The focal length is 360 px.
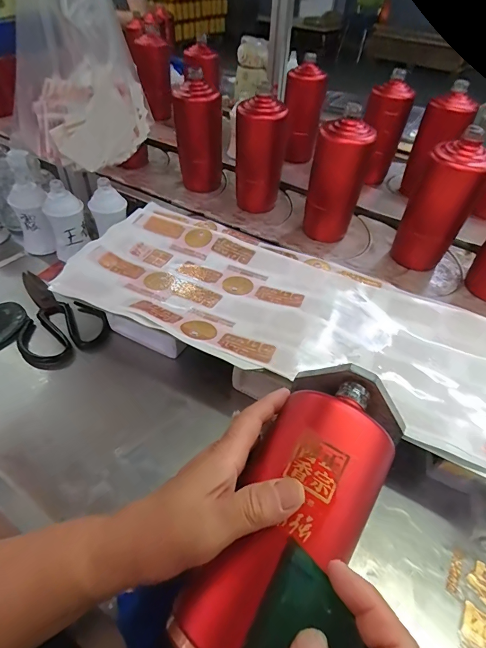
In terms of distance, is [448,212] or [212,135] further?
[212,135]

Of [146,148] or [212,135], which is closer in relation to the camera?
[212,135]

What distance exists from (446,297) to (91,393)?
497 millimetres

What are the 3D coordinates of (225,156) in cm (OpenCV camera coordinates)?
(-3.8, -36.4, 77.8)

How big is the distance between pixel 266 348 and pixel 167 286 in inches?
6.57

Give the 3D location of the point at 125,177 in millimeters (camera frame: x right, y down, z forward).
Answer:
(-233, -291, 710)

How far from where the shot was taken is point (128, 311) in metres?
0.406

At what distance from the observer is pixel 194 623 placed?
20.1 centimetres

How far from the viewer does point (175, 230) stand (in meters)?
0.541

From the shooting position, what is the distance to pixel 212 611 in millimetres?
200

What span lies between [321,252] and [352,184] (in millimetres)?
110

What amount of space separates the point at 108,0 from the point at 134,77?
8.4 centimetres

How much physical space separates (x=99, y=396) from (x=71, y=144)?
32.1 cm

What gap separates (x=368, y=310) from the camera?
44.6cm

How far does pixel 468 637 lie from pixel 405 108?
0.763 metres

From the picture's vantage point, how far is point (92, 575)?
0.198m

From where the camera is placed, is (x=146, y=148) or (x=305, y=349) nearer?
(x=305, y=349)

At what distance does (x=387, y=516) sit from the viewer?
32.6 centimetres

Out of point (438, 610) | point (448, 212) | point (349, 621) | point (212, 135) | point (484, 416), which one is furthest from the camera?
point (212, 135)

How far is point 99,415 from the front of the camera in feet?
1.320

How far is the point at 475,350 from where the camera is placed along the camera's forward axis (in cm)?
41.4

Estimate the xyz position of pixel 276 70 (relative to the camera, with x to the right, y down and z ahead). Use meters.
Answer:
(0.087, -0.663, 0.939)

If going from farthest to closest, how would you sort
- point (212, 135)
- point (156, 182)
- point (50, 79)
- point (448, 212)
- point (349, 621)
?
point (156, 182)
point (212, 135)
point (448, 212)
point (50, 79)
point (349, 621)
